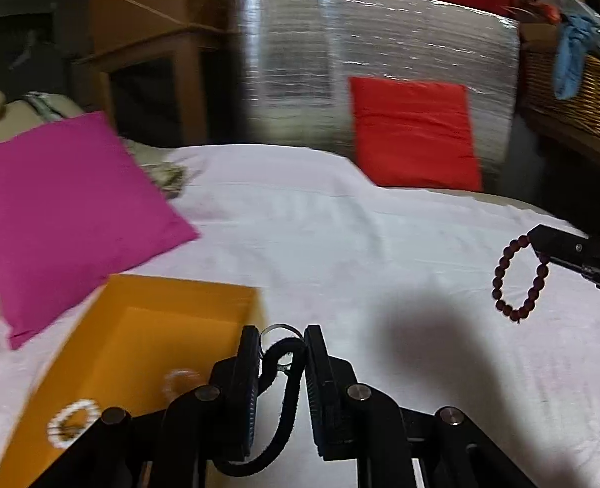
Say the depth of the magenta cushion at pixel 54,213. Report lengths in cm. Answer: about 36 centimeters
Between the point at 183,226 and the silver foil panel at pixel 328,64, which is nearer the lens? Answer: the point at 183,226
Find the open orange box and give the pixel. Answer: 118,363
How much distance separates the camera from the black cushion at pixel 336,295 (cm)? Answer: black cushion not found
Give the pixel coordinates of the red cushion. Answer: 415,133
